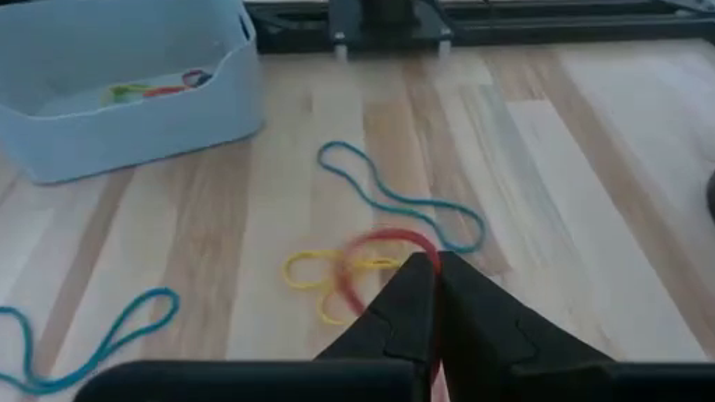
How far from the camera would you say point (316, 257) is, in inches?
about 11.5 inches
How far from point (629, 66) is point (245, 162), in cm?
about 39.5 centimeters
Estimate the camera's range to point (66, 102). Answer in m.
about 0.415 meters
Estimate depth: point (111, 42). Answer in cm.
about 41.9 centimeters
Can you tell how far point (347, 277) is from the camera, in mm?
about 281 millimeters
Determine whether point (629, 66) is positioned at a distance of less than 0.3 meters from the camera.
no
